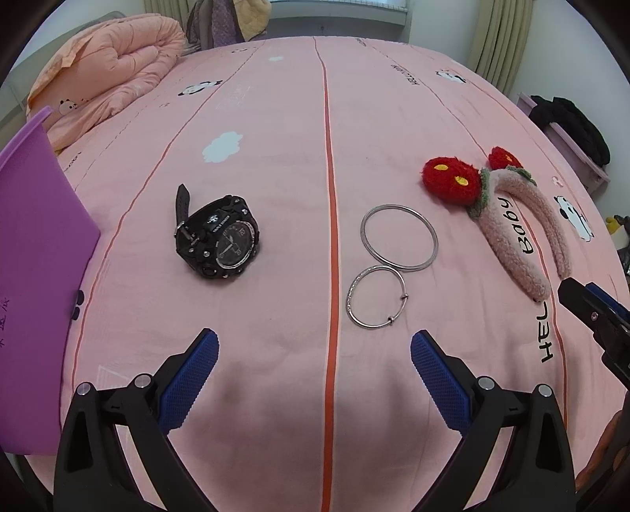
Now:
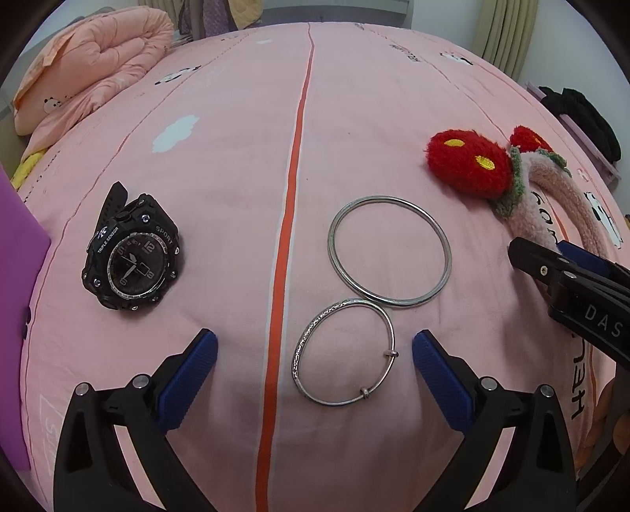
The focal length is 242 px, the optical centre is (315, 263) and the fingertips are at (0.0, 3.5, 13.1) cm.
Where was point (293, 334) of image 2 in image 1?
[345, 285]
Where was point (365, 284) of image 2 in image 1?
[386, 256]
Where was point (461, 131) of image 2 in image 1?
[446, 158]
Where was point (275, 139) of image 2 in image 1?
[313, 160]
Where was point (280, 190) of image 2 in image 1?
[325, 199]
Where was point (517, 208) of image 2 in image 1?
[484, 211]
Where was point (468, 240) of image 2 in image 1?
[449, 232]
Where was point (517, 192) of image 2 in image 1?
[483, 200]
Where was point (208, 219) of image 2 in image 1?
[275, 216]
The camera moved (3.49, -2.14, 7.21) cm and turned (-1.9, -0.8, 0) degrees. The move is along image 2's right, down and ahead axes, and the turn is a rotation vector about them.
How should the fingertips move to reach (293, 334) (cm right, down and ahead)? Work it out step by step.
Match in image 1: (345, 285)
Lens distortion: small
Corrected for the turn = (345, 285) rotated by (1.9, 0.8, 0) degrees = (348, 277)
Shift in y = 277 − 334 = -57 px
Pixels from centre = 277 − 263 = 14 px
Depth = (focal length × move down − pixels from centre × move ahead) / shift = (242 × (-2.14) − 14 × 7.21) / (-57) = (-517.88 − 100.94) / (-57) = -618.82 / (-57) = 10.9 cm
Right of the camera = (x − centre x) × depth / focal length = (293 − 315) × 10.9 / 242 = -1.0 cm
Down from the camera = (y − centre y) × depth / focal length = (334 − 263) × 10.9 / 242 = 3.2 cm
Offset = (right, down, depth) − fingertips = (-1.0, 3.2, 10.9) − (0.0, 3.5, 13.1) = (-1.0, -0.3, -2.2) cm
Between the fingers? yes
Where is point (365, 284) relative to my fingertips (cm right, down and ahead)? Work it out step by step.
Match in image 1: (386, 256)
Lens distortion: small
Corrected for the turn = (386, 256) rotated by (1.9, 0.8, 0) degrees = (390, 248)
Shift in y = 248 − 284 = -36 px
Pixels from centre = 248 − 263 = -15 px
Depth = (focal length × move down − pixels from centre × move ahead) / shift = (242 × (-2.14) − (-15) × 7.21) / (-36) = (-517.88 − (-108.15)) / (-36) = -409.73 / (-36) = 11.4 cm
Right of the camera = (x − centre x) × depth / focal length = (365 − 315) × 11.4 / 242 = 2.4 cm
Down from the camera = (y − centre y) × depth / focal length = (284 − 263) × 11.4 / 242 = 1.0 cm
Offset = (right, down, depth) − fingertips = (2.4, 1.0, 11.4) − (0.0, 3.5, 13.1) = (2.4, -2.5, -1.7) cm
Between the fingers? no
